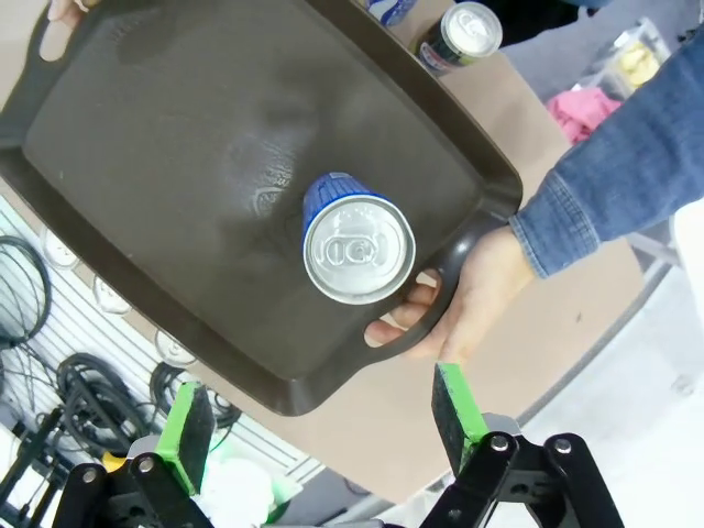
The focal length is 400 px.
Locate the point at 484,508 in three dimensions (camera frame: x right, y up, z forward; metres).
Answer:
(0.028, -0.051, 0.073)

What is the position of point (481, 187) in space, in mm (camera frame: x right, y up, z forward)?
(108, 72, 324)

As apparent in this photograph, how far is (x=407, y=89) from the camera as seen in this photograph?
28.2 cm

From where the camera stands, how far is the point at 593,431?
54.48 inches

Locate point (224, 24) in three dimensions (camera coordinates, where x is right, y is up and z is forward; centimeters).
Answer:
(-9.8, 18.8, 25.4)

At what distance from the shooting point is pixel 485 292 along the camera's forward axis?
275 mm

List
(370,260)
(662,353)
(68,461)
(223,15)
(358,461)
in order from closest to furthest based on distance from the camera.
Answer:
(370,260), (223,15), (358,461), (68,461), (662,353)

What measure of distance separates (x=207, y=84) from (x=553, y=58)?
136.1 cm

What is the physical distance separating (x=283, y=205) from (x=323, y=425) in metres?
0.385

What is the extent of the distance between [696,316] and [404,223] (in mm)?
1822

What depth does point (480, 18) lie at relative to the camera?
292mm

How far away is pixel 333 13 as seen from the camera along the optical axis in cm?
24.9

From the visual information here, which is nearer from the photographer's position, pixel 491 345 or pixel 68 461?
pixel 491 345

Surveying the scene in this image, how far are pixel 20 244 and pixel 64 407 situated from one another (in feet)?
1.115

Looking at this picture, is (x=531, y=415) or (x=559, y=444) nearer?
(x=559, y=444)

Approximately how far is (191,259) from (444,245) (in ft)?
0.705

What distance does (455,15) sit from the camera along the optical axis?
0.292m

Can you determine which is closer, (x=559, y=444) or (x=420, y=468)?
(x=559, y=444)

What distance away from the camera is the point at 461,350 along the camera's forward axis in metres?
0.282

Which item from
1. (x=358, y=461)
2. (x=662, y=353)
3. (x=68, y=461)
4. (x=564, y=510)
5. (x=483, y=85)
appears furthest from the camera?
(x=662, y=353)

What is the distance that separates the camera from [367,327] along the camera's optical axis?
1.140 feet

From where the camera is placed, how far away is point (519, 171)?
47.7 cm

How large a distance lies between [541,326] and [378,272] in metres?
0.467
